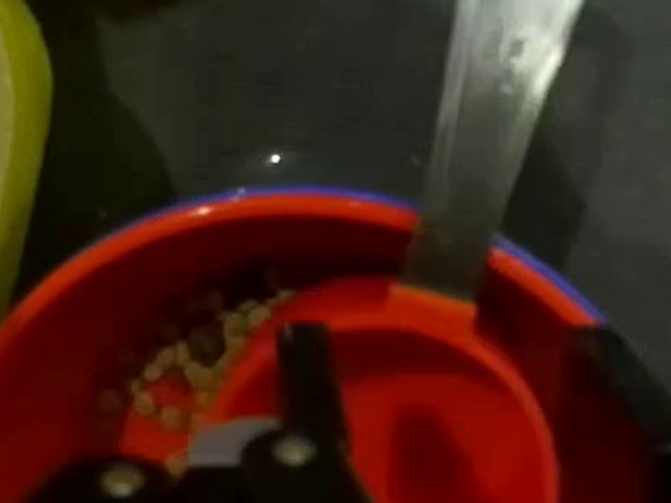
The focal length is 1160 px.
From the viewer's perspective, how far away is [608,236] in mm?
243

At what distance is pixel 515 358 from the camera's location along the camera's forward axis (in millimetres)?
211

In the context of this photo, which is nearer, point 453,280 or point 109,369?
point 453,280

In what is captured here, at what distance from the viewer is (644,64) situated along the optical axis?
0.773ft

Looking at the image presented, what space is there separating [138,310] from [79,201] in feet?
0.113

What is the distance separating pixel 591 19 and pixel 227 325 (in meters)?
0.095

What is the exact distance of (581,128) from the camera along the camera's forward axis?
0.239 m

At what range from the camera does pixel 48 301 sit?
203 mm

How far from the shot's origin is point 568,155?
240 mm

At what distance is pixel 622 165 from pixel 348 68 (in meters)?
0.059

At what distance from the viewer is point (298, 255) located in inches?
8.94

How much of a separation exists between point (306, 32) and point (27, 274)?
3.24 inches

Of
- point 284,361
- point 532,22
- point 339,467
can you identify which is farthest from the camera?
point 532,22

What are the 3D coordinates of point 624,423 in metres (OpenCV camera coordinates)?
(0.037, 0.022, 0.151)

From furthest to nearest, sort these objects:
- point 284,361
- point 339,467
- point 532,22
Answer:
point 532,22 > point 284,361 > point 339,467

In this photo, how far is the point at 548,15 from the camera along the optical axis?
0.617 feet

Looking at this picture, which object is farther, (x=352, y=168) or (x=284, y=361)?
(x=352, y=168)

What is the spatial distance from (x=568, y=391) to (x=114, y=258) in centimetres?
8.1

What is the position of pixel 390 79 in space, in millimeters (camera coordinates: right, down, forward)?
(11, -35, 240)

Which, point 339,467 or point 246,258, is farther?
point 246,258

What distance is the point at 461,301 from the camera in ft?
0.665

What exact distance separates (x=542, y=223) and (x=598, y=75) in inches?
1.25

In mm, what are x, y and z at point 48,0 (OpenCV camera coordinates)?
(-60, -53, 241)
